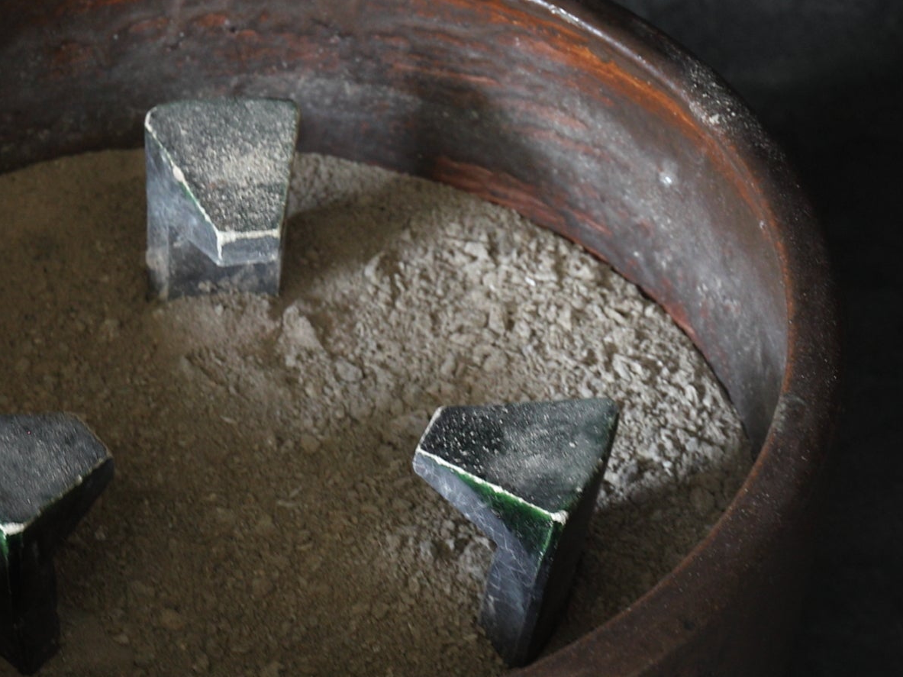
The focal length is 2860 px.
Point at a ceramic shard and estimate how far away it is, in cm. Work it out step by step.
Position in the image: (524, 503)
Edge pixels: (520, 403), (527, 659)
Apparent size = sqrt((527 - 520)^2 + (659 - 403)^2) = 256 px
True size: about 5.3 cm
Distance from the camera = focal length * true size / apparent size = 2860 * 5.3 / 256 = 59.2 cm
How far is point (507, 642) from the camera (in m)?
0.601
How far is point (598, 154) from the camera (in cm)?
66.6
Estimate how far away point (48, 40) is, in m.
0.679
